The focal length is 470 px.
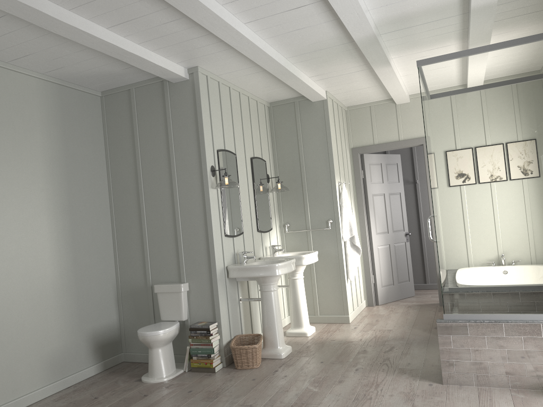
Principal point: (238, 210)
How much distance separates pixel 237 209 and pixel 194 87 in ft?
4.18

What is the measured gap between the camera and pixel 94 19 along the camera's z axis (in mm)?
3229

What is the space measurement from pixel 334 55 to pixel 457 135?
1553 mm

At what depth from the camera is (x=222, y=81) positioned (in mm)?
4784

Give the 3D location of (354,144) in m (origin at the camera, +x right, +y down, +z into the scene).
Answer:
(1.61, -0.92, 6.51)

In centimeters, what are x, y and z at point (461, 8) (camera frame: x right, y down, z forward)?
(172, -156, 362)

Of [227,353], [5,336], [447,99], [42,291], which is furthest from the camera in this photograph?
[227,353]

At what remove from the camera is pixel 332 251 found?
18.4 feet

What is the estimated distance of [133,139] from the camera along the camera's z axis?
15.4 ft

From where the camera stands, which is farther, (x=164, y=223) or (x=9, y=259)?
(x=164, y=223)

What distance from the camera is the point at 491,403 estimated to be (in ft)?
9.80

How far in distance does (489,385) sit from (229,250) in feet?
7.90

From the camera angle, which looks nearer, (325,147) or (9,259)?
(9,259)

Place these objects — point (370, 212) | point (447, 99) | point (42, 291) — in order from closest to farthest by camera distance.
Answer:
point (447, 99) → point (42, 291) → point (370, 212)

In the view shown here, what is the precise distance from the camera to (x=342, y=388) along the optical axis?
3482 millimetres

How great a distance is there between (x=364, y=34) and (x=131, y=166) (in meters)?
2.48

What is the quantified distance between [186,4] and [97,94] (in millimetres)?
2171

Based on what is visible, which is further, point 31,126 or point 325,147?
point 325,147

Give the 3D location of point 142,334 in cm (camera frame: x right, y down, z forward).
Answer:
(-83, 106, 403)

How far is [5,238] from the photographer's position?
3.69 metres

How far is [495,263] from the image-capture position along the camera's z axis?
10.7ft

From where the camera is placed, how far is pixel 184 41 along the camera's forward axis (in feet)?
12.3

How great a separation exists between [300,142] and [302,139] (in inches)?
1.7
